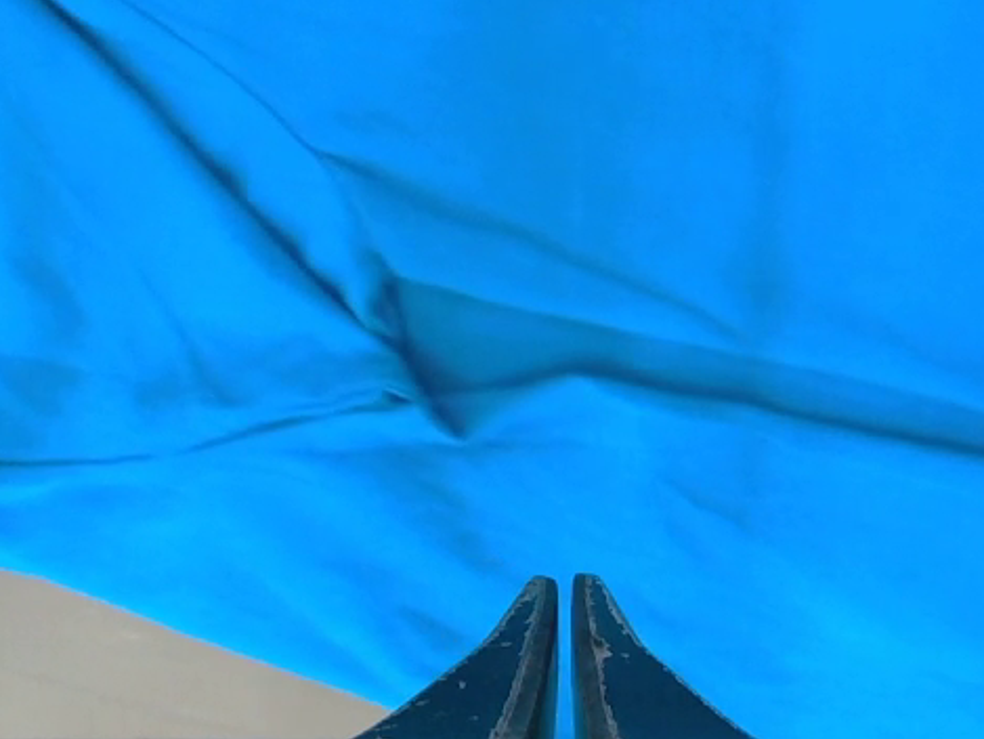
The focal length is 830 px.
the blue cloth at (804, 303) L/R of the gripper = Right.
the blue cloth forward separation from the jaw tips along the tool axis = 6 centimeters.
